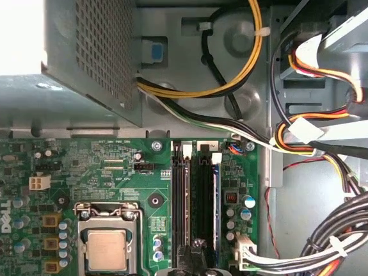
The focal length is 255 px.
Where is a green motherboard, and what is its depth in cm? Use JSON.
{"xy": [29, 161], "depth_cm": 20.2}
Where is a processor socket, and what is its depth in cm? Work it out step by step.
Position in the image: (106, 246)
Opposite edges: (86, 250), (126, 250)
Size in pixels = 126 - 86 = 40 px
Real size: about 3.1 cm
Distance = focal length * real size / size in pixels = 255 * 3.1 / 40 = 19.8 cm
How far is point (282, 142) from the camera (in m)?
0.17
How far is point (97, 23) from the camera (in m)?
0.10
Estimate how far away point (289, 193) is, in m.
0.21
